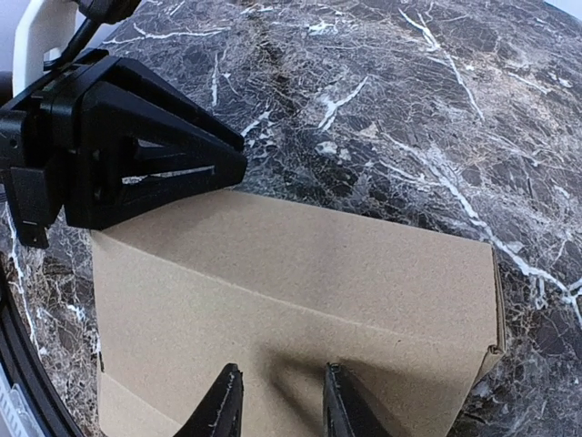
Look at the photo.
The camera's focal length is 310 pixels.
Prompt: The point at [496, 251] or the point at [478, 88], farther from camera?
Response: point at [478, 88]

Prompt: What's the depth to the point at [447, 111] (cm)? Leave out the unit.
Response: 21.7

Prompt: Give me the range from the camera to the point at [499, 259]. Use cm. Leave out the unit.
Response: 17.1

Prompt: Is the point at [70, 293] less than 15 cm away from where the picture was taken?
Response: no

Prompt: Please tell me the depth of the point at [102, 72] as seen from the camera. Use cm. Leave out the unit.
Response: 11.0

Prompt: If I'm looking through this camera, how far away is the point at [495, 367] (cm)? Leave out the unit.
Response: 14.8

